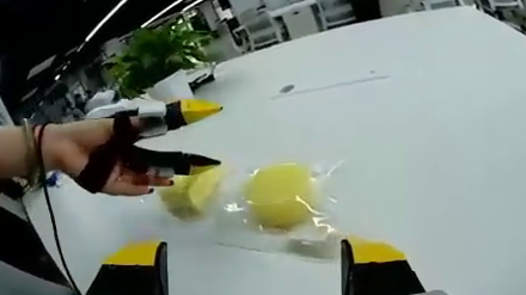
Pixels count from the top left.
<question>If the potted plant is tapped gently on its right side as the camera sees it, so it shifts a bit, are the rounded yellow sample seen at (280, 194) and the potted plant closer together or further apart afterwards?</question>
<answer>further apart</answer>
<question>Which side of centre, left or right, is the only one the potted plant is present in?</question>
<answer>left</answer>
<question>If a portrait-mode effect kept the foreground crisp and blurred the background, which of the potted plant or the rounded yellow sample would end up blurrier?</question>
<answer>the potted plant</answer>
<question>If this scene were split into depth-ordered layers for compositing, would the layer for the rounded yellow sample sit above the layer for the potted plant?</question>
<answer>yes</answer>
